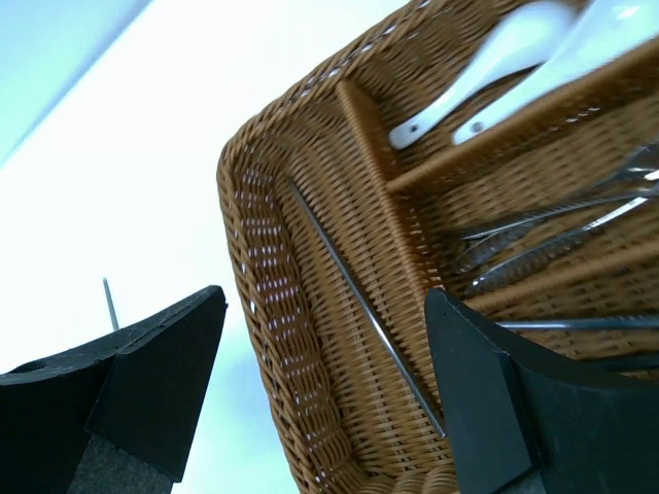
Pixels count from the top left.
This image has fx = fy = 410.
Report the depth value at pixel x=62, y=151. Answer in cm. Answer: 58.8 cm.
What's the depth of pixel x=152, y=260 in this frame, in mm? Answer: 454 mm.
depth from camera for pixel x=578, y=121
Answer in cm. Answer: 23.8 cm.
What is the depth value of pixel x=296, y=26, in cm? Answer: 37.8 cm.
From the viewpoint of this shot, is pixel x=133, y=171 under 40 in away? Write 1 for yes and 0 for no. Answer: 1
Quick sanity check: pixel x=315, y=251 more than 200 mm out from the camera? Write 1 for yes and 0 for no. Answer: 1
